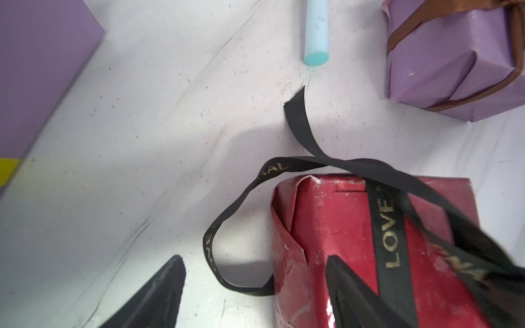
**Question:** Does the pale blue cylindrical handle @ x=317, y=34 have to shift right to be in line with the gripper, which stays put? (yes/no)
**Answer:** No

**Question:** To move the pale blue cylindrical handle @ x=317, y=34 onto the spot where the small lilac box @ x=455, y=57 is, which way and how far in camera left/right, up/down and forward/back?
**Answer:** 4.5 inches to the right / 1.4 inches down / 1.1 inches back

